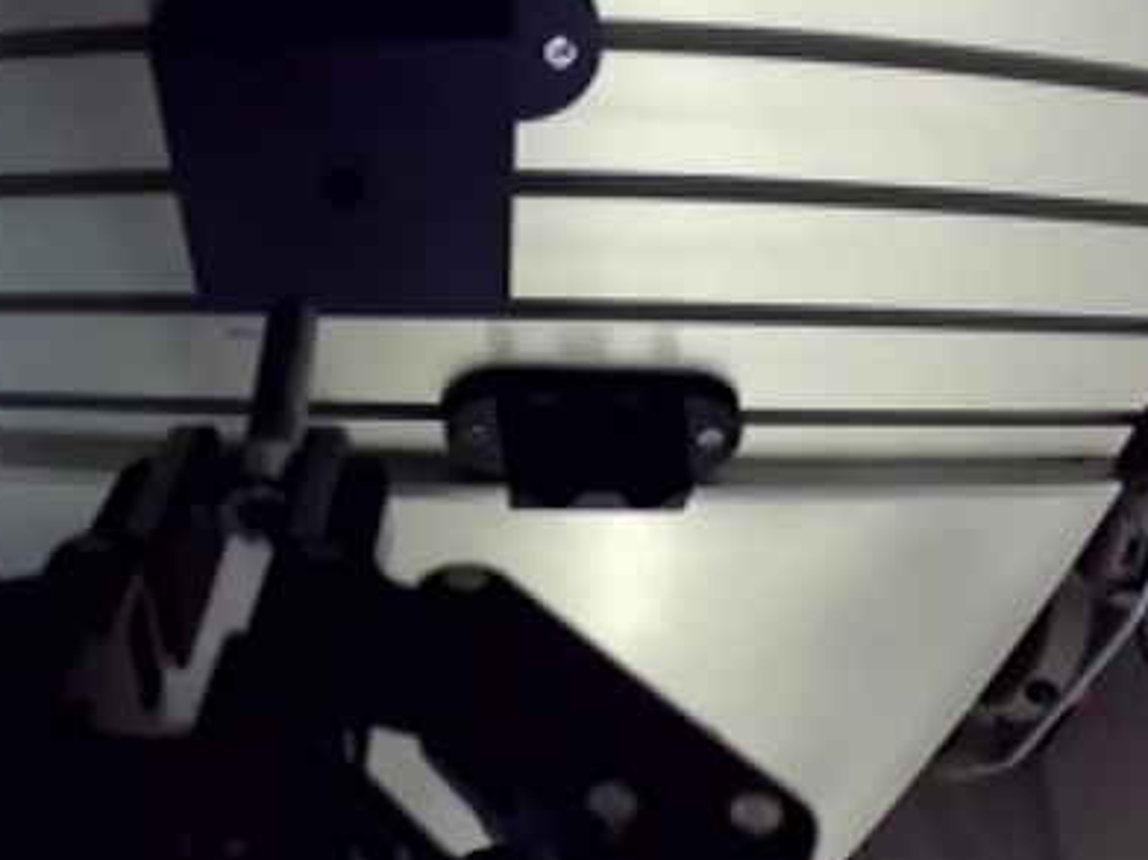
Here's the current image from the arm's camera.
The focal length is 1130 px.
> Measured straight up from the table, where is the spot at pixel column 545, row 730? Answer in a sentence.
Measured up from the table, the spot at pixel column 545, row 730 is at 0.213 m.
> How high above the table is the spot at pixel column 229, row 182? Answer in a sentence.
Measured up from the table, the spot at pixel column 229, row 182 is at 0.070 m.
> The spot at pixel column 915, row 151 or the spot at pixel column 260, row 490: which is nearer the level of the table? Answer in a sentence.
Of the spot at pixel column 915, row 151 and the spot at pixel column 260, row 490, the spot at pixel column 915, row 151 is lower.
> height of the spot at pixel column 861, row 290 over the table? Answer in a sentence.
Measured up from the table, the spot at pixel column 861, row 290 is at 0.000 m.
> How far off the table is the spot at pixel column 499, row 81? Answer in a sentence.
Measured up from the table, the spot at pixel column 499, row 81 is at 0.070 m.
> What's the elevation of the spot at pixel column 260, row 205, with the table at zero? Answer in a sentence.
Measured up from the table, the spot at pixel column 260, row 205 is at 0.070 m.
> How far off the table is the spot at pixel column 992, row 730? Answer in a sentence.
Measured up from the table, the spot at pixel column 992, row 730 is at 0.018 m.
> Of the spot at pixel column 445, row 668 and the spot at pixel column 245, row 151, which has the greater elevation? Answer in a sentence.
Of the spot at pixel column 445, row 668 and the spot at pixel column 245, row 151, the spot at pixel column 445, row 668 is higher.
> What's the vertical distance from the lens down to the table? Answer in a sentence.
The lens's height over the table is 0.262 m.
